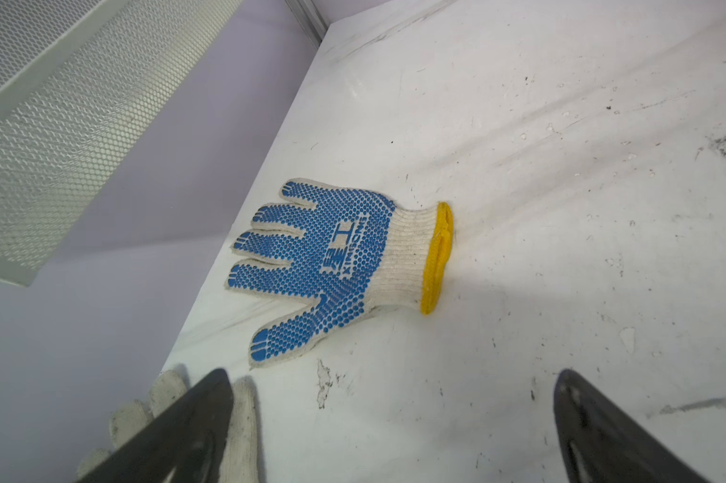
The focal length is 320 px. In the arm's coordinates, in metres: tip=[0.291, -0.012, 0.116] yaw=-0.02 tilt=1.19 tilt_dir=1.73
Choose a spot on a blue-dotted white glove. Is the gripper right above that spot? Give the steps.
Blue-dotted white glove: pixel (349, 252)
Spot straight below the gripper: (470, 431)
Offset right in the image ≈ -0.076 m
Offset up in the image ≈ 0.113 m
Image right, in the arm's axes = (cos(yaw), sin(yaw)) = (cos(-0.02), sin(-0.02)) = (1.000, -0.020)
Image up, in the arm's axes = (-sin(yaw), cos(yaw)) = (0.020, 1.000)
Move = offset right × image right + offset up × image up = -0.076 × (1.000, -0.020) + 0.113 × (0.020, 1.000) = (-0.074, 0.115) m
Target = tip + move = (0.291, -0.012) + (-0.074, 0.115) = (0.217, 0.103) m
Length of the move = √((-0.074)² + 0.115²) = 0.137 m
Lined up (within 0.02 m)? 0.137 ≥ 0.02, so no
